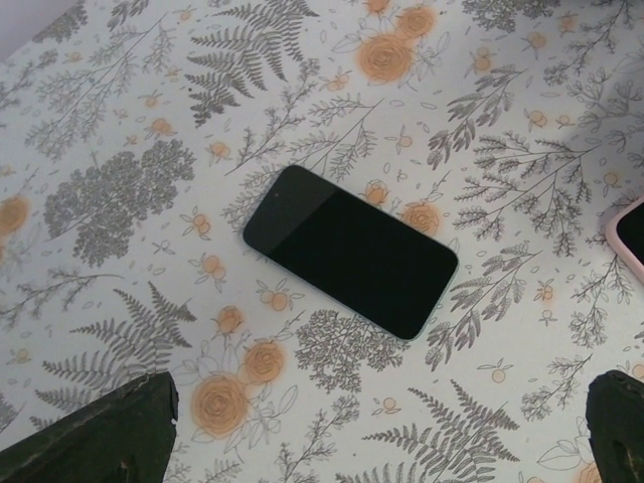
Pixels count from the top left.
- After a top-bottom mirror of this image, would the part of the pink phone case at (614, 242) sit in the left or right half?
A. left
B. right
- B.
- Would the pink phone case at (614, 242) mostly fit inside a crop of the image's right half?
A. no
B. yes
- B.
